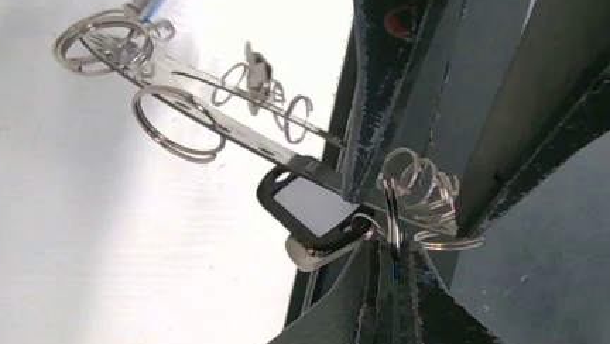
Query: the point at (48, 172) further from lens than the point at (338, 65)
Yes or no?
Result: no
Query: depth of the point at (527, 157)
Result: 10 cm
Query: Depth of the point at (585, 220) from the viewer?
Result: 59 cm
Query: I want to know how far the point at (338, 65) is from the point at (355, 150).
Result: 31 cm
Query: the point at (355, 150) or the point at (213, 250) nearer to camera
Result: the point at (355, 150)
